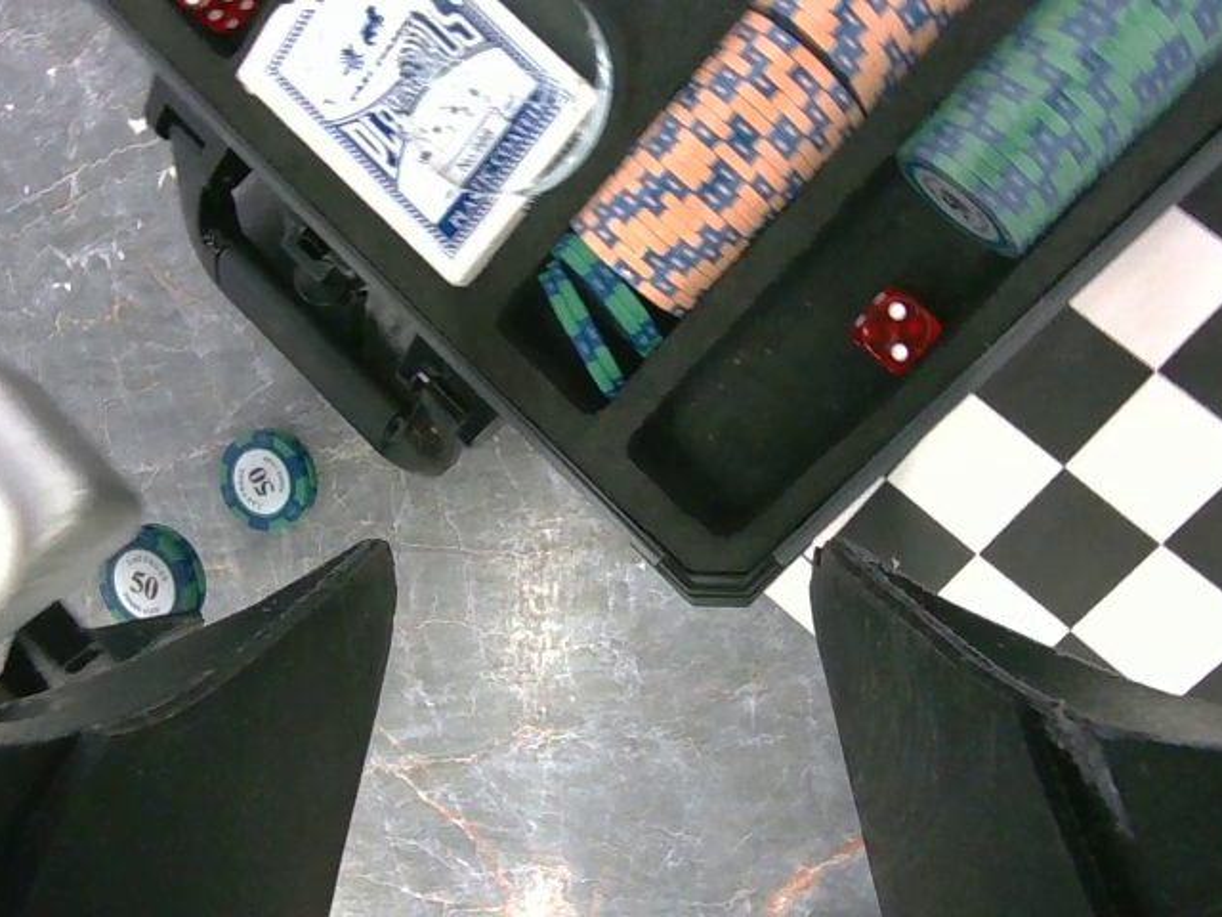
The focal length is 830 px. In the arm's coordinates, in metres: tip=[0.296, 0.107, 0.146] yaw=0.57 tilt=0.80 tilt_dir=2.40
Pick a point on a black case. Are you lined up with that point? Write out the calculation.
Black case: at (758, 421)
Where the gripper would land if lowered vertically: (691, 479)
Offset right in the image ~ 0.018 m
Offset up in the image ~ 0.017 m
Image right, in the arm's axes = (cos(yaw), sin(yaw)) = (cos(0.57), sin(0.57)) = (0.842, 0.540)
Image up, in the arm's axes = (-sin(yaw), cos(yaw)) = (-0.540, 0.842)
Move = offset right * image right + offset up * image up = 0.018 * (0.842, 0.540) + 0.017 * (-0.540, 0.842) = (0.006, 0.024) m
Target = tip + move = (0.296, 0.107) + (0.006, 0.024) = (0.302, 0.131) m
Distance to move = sqrt(0.006**2 + 0.024**2) = 0.025 m
Lined up (within 0.02 m)? 0.025 >= 0.02, so no
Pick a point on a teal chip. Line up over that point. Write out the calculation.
Teal chip: at (268, 469)
Where the gripper would land if lowered vertically: (691, 479)
Offset right in the image ~ -0.174 m
Offset up in the image ~ -0.006 m
Image right, in the arm's axes = (cos(yaw), sin(yaw)) = (cos(0.57), sin(0.57)) = (0.842, 0.540)
Image up, in the arm's axes = (-sin(yaw), cos(yaw)) = (-0.540, 0.842)
Move = offset right * image right + offset up * image up = -0.174 * (0.842, 0.540) + (-0.006) * (-0.540, 0.842) = (-0.143, -0.099) m
Target = tip + move = (0.296, 0.107) + (-0.143, -0.099) = (0.153, 0.008) m
Distance to move = sqrt((-0.143)**2 + (-0.099)**2) = 0.174 m
Already lined up (within 0.02 m)? 0.174 >= 0.02, so no
